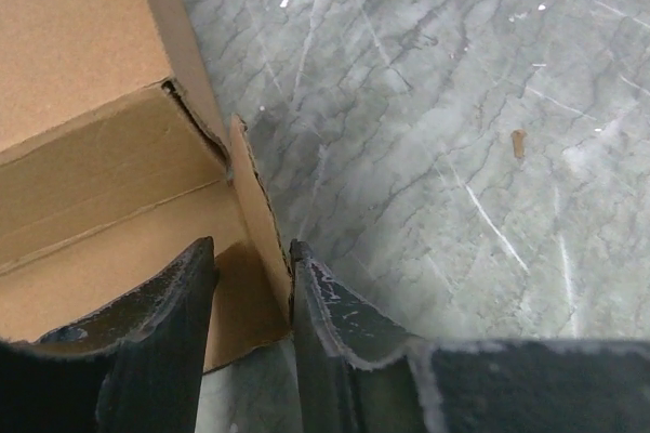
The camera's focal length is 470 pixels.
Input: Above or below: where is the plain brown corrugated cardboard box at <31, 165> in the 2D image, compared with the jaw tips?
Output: Above
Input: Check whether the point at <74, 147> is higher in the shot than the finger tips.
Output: Yes
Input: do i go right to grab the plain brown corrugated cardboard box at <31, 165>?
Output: No
